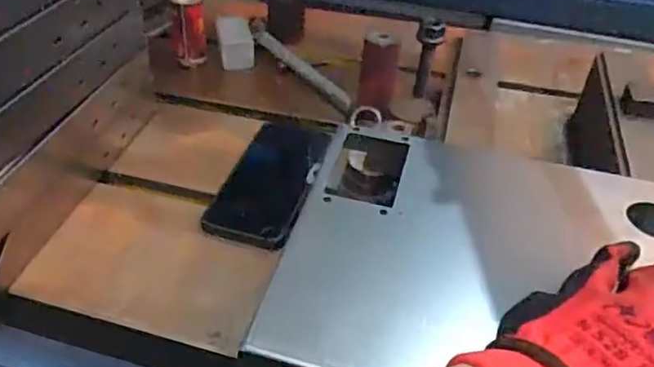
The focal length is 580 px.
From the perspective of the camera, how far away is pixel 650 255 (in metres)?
0.334

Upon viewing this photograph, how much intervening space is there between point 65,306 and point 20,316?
0.044 m

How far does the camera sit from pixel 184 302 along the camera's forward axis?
1.516 ft

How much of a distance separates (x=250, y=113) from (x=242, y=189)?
0.160 metres

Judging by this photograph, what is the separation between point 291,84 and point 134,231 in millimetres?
319

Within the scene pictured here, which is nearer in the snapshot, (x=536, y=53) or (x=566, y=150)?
(x=566, y=150)

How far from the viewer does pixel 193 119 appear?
654mm

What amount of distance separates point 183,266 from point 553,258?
288mm

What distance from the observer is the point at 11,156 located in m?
0.429

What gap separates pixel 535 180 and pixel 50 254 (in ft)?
1.267

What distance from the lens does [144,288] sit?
1.514 feet

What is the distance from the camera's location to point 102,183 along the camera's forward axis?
0.575 m

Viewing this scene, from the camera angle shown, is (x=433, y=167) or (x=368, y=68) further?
(x=368, y=68)

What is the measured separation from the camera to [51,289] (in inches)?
17.56

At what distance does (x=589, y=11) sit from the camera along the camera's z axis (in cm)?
117.3

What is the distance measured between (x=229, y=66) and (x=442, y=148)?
15.57 inches

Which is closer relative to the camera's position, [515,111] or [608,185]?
[608,185]

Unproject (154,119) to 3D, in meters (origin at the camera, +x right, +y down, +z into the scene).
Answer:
(-0.193, -0.072, 0.633)

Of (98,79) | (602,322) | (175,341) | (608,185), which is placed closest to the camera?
(602,322)

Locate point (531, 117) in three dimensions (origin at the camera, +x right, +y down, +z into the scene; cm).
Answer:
(22.9, -7.6, 67.7)

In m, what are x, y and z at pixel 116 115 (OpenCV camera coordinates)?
(-0.214, -0.069, 0.570)

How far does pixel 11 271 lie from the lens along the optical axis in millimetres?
451

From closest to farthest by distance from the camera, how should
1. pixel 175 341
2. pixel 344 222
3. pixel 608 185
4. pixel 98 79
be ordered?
pixel 344 222 → pixel 608 185 → pixel 175 341 → pixel 98 79
